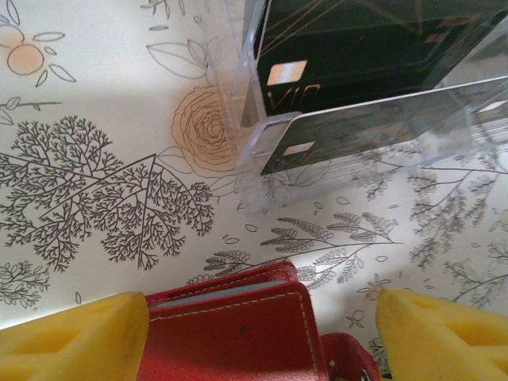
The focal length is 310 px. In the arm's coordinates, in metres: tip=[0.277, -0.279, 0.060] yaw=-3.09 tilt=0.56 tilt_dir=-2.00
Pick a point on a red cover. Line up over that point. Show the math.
Red cover: at (256, 335)
Spot straight below the gripper: (254, 295)
Error right in the picture ≈ 0.000 m
Error up in the picture ≈ -0.013 m
Picture right, in the arm's axes = (cos(yaw), sin(yaw)) = (cos(-3.09), sin(-3.09)) = (-0.999, -0.052)
Picture up, in the arm's axes = (-sin(yaw), cos(yaw)) = (0.052, -0.999)
Move = error right * picture right + error up * picture up = 0.000 * (-0.999, -0.052) + (-0.013) * (0.052, -0.999) = (-0.001, 0.013) m
New position = tip + move = (0.277, -0.279) + (-0.001, 0.013) = (0.276, -0.266) m
Distance to move = sqrt((-0.001)^2 + 0.013^2) = 0.013 m
Already lined up (within 0.02 m)? 0.013 < 0.02, so yes
